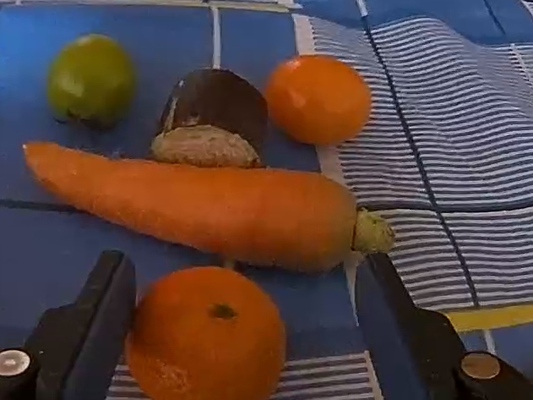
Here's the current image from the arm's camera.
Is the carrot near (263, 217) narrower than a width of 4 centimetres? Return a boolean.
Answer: true
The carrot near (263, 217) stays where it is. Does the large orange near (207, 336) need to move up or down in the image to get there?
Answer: up
